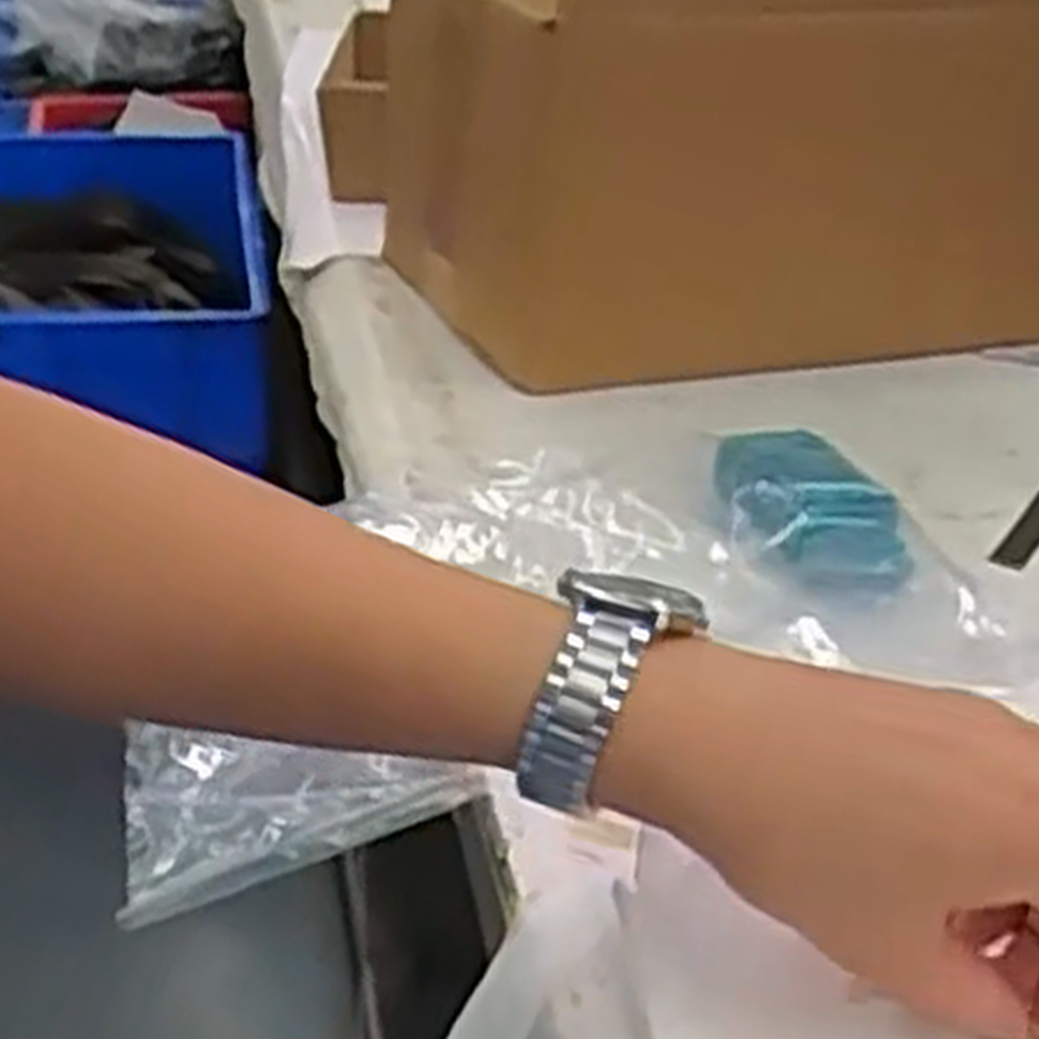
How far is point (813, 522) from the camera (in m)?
0.713
